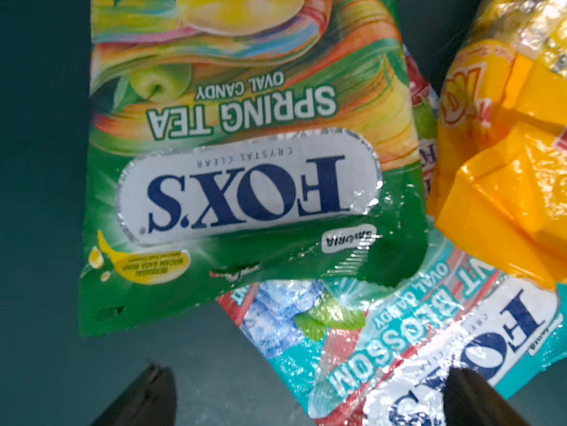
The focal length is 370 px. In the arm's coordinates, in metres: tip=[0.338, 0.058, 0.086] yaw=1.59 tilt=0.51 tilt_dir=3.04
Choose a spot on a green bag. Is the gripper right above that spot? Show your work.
Green bag: at (244, 114)
Spot straight below the gripper: (301, 319)
Offset right in the image ≈ -0.021 m
Offset up in the image ≈ 0.073 m
Image right, in the arm's axes = (cos(yaw), sin(yaw)) = (cos(1.59), sin(1.59)) = (-0.019, 1.000)
Image up, in the arm's axes = (-sin(yaw), cos(yaw)) = (-1.000, -0.019)
Move = offset right * image right + offset up * image up = -0.021 * (-0.019, 1.000) + 0.073 * (-1.000, -0.019) = (-0.073, -0.022) m
New position = tip + move = (0.338, 0.058) + (-0.073, -0.022) = (0.265, 0.036) m
Length of the move = sqrt((-0.073)^2 + (-0.022)^2) = 0.076 m
Lined up (within 0.02 m)? 0.076 >= 0.02, so no
